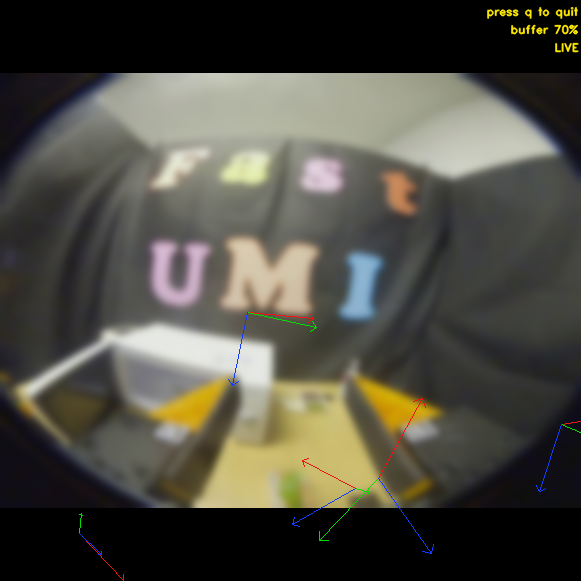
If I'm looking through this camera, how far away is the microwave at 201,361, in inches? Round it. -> roughly 17 in
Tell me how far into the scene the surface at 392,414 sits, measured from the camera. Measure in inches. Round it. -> roughly 3 in
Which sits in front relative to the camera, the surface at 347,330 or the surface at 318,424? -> the surface at 318,424
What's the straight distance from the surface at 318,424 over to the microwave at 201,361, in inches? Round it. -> roughly 17 in
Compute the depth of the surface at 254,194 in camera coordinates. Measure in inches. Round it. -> roughly 33 in
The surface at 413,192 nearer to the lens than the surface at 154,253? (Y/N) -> N
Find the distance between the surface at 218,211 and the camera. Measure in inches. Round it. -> roughly 33 in
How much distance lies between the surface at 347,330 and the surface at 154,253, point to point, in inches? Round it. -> roughly 37 in
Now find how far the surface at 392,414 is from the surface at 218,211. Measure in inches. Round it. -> roughly 38 in
